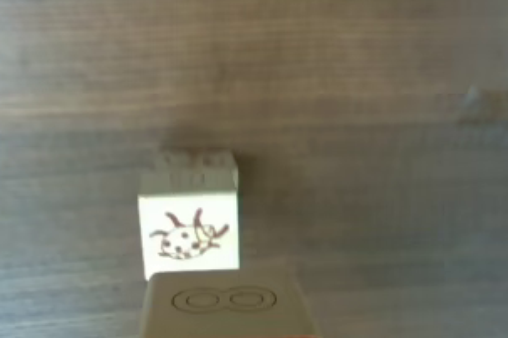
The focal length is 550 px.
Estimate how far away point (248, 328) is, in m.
0.09
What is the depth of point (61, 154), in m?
0.22
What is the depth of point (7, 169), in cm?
22.0
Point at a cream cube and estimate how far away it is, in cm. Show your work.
Pixel: (190, 236)
Endpoints: (139, 215), (236, 212)
Apparent size = √((236 − 139)² + (215 − 212)²) = 97 px
Real size ≈ 3.0 cm
Depth = focal length × real size ÷ apparent size = 550 × 3.0 ÷ 97 = 17.0 cm
